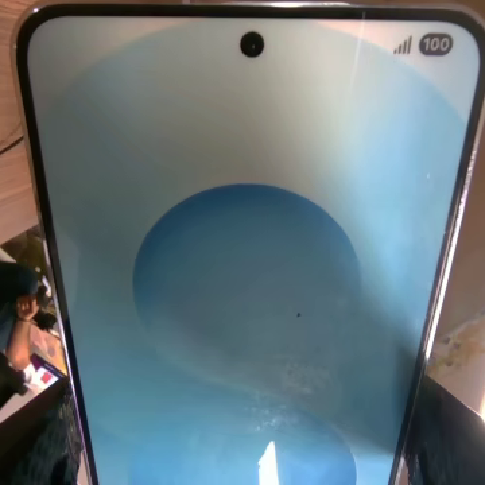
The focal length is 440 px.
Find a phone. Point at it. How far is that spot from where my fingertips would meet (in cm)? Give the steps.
Where the fingertips would meet: at (239, 398), depth: about 9.5 cm
Phone: at (252, 132), depth: about 7.2 cm
Forward = object depth - fingertip depth = 7.2 - 9.5 = -2.3 cm
Right of the fingertips: about 0.2 cm
Down from the fingertips: about -5.2 cm
Straight-line distance = sqrt(forward^2 + right^2 + down^2) = sqrt((-2.3)^2 + 0.2^2 + (-5.2)^2) = 5.7 cm
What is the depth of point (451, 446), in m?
0.07
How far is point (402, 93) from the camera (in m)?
0.07
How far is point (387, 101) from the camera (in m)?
0.07
